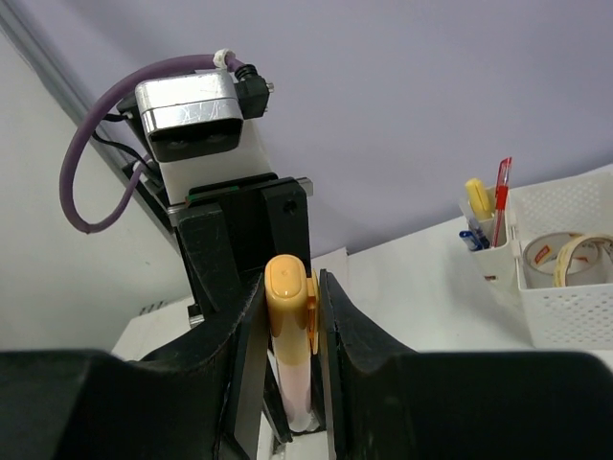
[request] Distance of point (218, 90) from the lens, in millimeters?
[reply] ~159 millimeters.
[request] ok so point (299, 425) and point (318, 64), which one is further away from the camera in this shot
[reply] Point (318, 64).
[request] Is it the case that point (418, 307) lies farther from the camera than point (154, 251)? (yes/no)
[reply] No.
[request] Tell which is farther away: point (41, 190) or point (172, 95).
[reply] Point (41, 190).
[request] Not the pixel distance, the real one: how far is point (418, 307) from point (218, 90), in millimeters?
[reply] ~484 millimeters.
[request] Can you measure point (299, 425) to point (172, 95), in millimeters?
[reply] ~160 millimeters.
